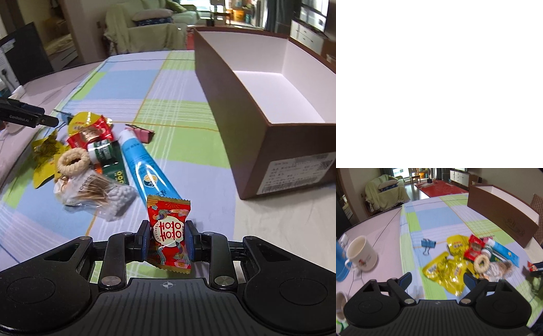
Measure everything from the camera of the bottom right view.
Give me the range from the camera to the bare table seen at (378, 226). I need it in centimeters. 38.6 cm
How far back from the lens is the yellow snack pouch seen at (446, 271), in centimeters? 22.4 cm
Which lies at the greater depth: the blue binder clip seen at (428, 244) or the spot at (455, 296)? the blue binder clip seen at (428, 244)
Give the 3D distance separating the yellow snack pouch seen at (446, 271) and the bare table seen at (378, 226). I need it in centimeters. 37.8 cm
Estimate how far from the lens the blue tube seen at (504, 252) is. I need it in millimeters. 244 mm
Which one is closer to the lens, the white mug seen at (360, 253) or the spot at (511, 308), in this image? the spot at (511, 308)
